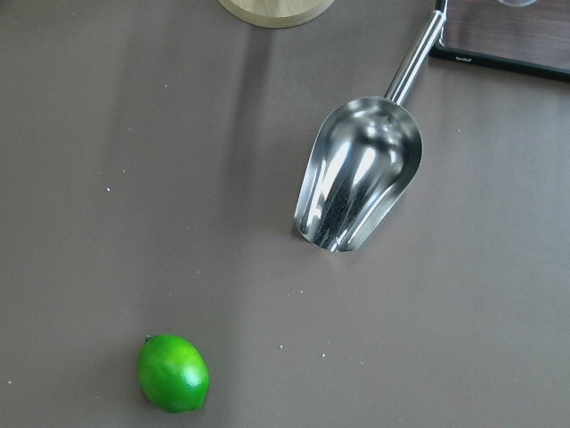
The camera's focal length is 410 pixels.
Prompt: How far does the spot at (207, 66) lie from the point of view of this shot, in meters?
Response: 0.418 meters.

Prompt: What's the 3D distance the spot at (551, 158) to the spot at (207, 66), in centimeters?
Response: 36.1 centimeters.

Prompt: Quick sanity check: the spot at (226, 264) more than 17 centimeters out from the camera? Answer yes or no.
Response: Yes.

